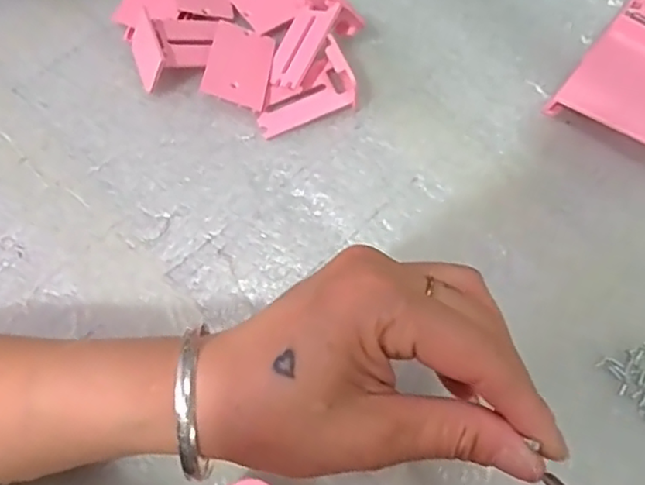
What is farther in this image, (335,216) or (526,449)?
(335,216)

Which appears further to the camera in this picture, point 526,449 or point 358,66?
point 358,66

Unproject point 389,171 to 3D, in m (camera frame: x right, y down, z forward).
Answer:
(0.038, -0.041, 0.348)

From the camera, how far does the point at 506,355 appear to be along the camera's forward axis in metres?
0.193

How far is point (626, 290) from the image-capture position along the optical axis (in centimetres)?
33.3

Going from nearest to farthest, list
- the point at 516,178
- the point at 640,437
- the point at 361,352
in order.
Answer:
the point at 361,352, the point at 640,437, the point at 516,178

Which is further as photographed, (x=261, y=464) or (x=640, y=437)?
(x=640, y=437)

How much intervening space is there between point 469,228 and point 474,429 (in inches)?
6.35

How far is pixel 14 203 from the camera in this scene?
1.058ft

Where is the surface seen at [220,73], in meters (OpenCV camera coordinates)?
(-0.059, -0.097, 0.343)

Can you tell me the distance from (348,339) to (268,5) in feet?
0.863

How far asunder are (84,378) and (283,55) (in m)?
0.225

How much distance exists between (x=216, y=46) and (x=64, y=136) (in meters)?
0.102

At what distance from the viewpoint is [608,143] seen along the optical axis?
362 mm

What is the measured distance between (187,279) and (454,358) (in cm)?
17.1

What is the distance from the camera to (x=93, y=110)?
1.135ft

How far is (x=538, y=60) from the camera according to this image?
0.380 metres

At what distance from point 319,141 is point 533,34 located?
0.517 ft

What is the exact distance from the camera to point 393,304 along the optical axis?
183 mm

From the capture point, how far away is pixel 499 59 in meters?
0.380

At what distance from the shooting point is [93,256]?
1.036 ft

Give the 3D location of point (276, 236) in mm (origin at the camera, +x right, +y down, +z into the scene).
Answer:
(-26, -3, 328)

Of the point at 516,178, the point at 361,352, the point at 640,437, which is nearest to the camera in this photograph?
the point at 361,352
